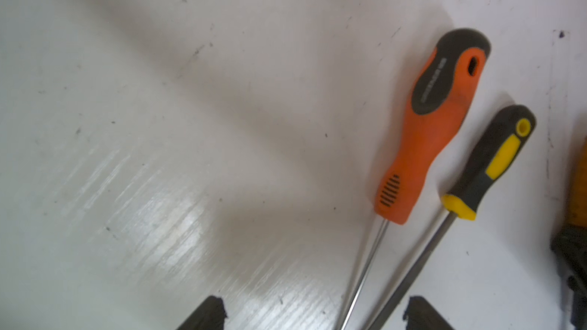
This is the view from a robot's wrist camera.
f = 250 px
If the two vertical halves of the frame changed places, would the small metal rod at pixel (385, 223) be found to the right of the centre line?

No

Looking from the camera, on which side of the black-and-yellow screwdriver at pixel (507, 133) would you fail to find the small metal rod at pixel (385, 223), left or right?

Right

